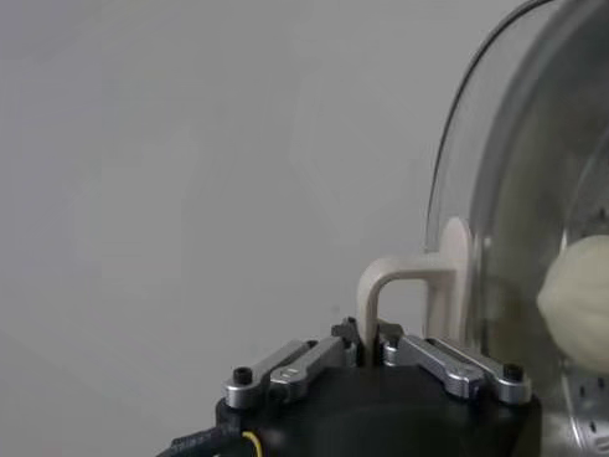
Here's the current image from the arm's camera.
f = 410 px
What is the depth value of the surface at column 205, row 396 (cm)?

51.3cm.

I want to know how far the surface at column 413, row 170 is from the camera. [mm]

454mm.

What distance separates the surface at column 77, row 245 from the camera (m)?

0.496m.

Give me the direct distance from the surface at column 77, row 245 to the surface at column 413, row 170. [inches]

15.6in.

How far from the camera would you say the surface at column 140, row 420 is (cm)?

52.3cm.

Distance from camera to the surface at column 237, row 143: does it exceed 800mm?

Nope.

